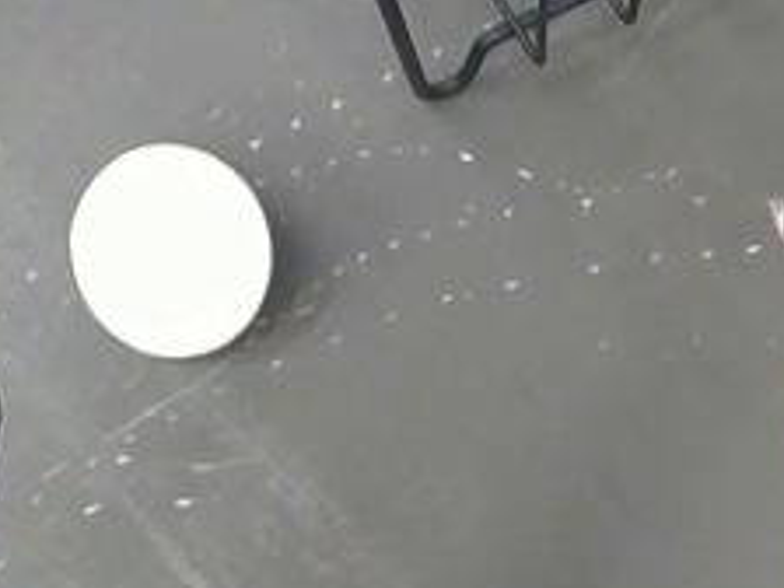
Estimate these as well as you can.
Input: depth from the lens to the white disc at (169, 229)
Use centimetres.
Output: 33.9cm or so.
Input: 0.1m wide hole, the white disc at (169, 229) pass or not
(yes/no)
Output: yes
